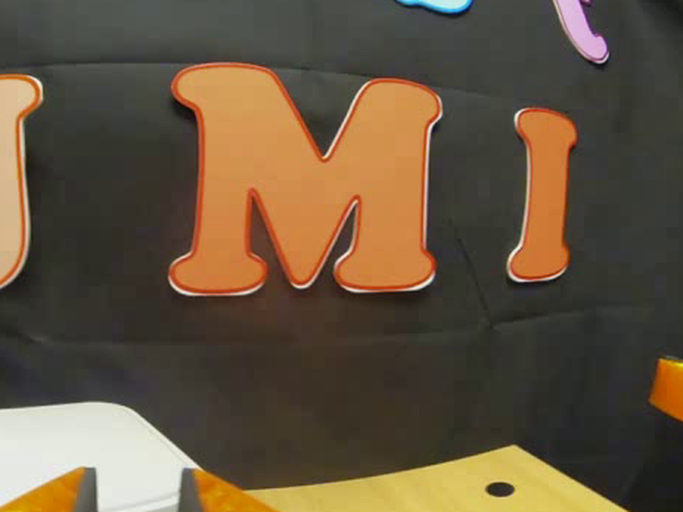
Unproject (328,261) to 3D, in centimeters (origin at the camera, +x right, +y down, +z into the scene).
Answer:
(-1.7, 0.8, 61.9)

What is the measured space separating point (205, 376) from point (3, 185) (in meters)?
0.388

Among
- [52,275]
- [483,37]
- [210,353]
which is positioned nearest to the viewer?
[52,275]

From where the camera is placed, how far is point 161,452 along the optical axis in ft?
1.084

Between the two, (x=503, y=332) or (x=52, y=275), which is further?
(x=503, y=332)

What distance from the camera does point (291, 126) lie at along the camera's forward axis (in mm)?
566

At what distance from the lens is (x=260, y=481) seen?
0.698 m

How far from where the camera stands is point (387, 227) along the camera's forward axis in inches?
25.17

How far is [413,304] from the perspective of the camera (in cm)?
69.5

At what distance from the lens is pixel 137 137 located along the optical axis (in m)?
0.504

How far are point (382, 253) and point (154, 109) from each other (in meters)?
0.359

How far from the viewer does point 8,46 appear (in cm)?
42.7

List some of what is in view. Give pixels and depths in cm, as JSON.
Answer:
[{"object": "closed bin", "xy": [44, 466], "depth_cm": 26.8}]

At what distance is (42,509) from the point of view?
3.27 inches

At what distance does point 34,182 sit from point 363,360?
0.527 m

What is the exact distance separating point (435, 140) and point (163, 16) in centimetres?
40.9

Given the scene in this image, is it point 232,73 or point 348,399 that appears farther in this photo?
point 348,399

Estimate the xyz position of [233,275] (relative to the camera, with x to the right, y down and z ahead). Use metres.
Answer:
(-0.132, 0.027, 0.572)
